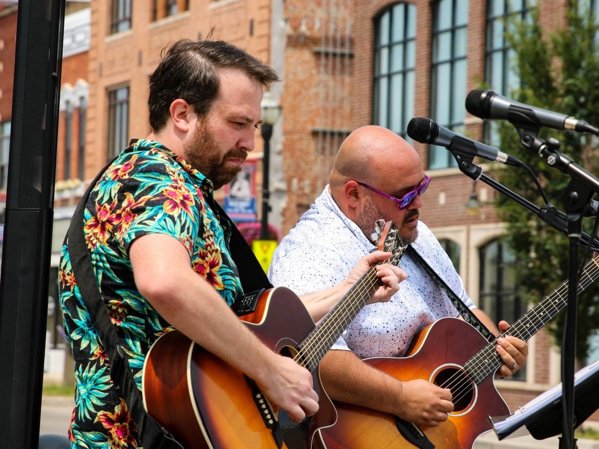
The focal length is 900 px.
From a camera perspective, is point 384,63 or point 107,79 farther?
point 107,79

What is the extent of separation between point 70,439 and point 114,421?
26cm

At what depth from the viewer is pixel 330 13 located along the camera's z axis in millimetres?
22938

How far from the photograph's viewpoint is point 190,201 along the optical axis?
2.65m

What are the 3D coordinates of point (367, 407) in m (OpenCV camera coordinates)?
(0.27, 0.72, 3.55)

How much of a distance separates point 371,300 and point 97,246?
3.92 feet

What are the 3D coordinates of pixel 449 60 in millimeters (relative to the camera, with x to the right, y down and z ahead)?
(3311, -3622, 19984)

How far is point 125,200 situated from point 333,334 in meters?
0.97

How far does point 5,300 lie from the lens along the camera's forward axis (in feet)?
9.24

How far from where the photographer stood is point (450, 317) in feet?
12.6

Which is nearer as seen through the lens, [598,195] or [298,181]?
[598,195]

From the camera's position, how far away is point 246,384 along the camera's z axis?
8.80 ft

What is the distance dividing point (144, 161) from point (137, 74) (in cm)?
2454

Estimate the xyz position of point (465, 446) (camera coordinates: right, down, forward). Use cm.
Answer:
(69, 92, 376)

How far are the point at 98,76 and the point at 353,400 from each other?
1026 inches

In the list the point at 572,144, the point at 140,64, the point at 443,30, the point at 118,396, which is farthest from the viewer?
the point at 140,64

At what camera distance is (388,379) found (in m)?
3.54

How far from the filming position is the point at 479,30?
18.9 m

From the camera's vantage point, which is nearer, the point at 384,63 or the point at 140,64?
the point at 384,63

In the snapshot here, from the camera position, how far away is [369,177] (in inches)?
156

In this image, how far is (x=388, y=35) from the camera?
71.7 ft

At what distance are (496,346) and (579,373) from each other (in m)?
0.82

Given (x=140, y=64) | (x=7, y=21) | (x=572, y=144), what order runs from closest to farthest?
1. (x=7, y=21)
2. (x=572, y=144)
3. (x=140, y=64)
